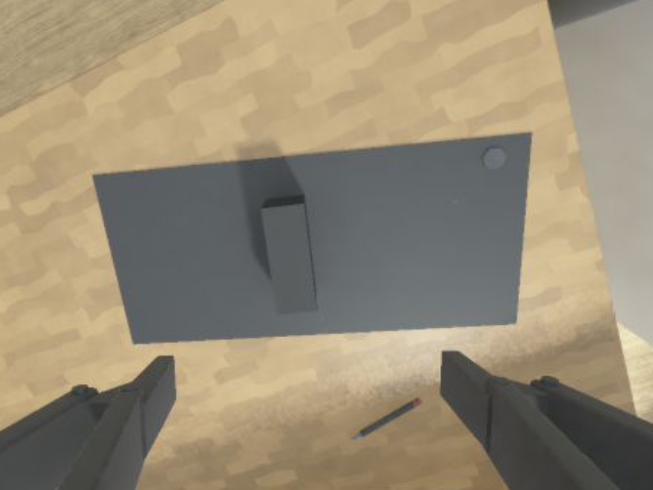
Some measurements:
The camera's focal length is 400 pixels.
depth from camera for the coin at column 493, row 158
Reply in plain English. The range from the camera to the coin at column 493, row 158 is 0.464 metres.
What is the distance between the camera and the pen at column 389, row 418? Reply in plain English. The depth of the pen at column 389, row 418 is 0.562 metres.
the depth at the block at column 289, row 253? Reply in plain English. Along the camera's viewing axis, the block at column 289, row 253 is 0.437 metres out.
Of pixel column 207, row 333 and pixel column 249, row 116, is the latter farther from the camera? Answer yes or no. no
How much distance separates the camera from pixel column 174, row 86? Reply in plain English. Looking through the camera, pixel column 174, row 86 is about 0.427 metres away.
